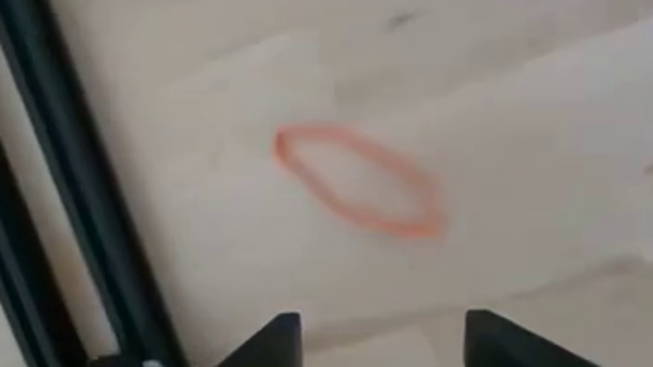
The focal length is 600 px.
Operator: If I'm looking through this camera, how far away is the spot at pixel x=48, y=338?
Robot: 11.6 in
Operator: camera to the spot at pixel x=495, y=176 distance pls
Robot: 10.2 in
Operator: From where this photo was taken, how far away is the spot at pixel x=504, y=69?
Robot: 10.0 in
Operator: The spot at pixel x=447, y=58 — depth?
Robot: 10.1 in
